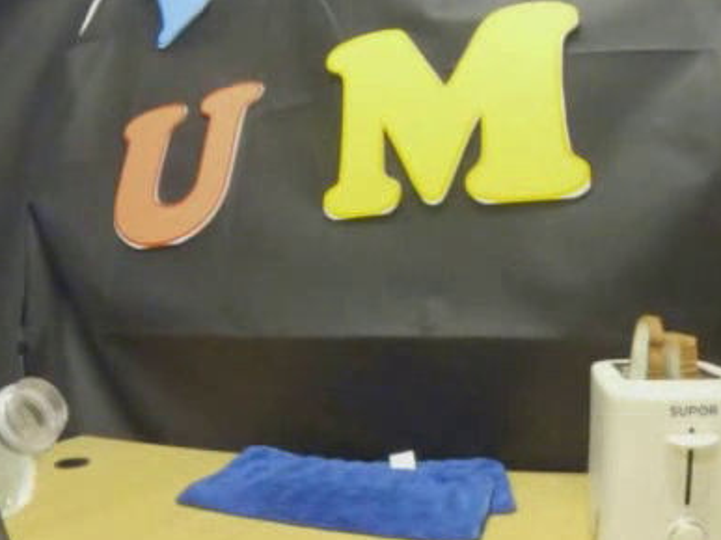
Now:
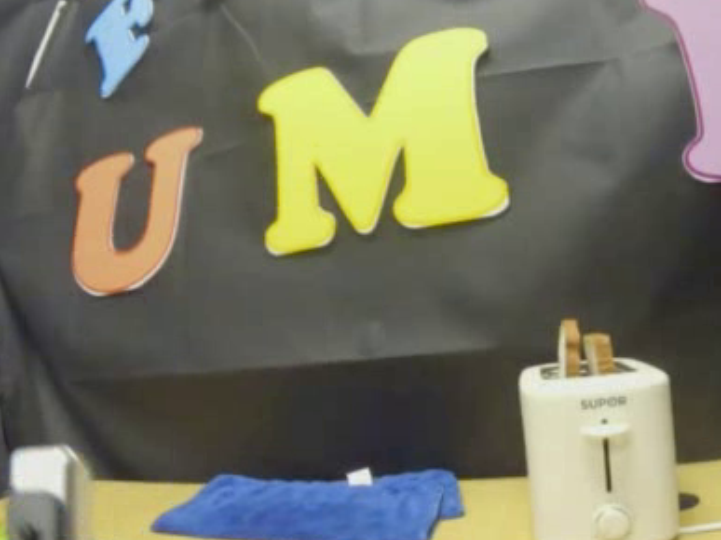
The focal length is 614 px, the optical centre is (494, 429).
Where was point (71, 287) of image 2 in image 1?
[111, 238]
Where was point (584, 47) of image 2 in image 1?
[679, 34]
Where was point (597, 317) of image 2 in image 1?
[676, 315]
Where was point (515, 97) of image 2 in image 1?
[604, 78]
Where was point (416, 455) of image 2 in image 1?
[465, 442]
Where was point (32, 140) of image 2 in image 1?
[82, 87]
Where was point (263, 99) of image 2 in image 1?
[332, 58]
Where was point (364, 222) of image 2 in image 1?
[432, 193]
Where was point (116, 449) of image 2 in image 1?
[143, 410]
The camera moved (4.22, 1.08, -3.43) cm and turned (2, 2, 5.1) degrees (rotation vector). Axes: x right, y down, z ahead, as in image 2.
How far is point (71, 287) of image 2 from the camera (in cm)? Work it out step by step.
In image 1: (111, 238)
Lens distortion: too large to triangulate
Estimated depth ≈ 93.0 cm
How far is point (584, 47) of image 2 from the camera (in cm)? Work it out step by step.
In image 1: (679, 34)
Lens distortion: too large to triangulate
Estimated depth ≈ 62.3 cm
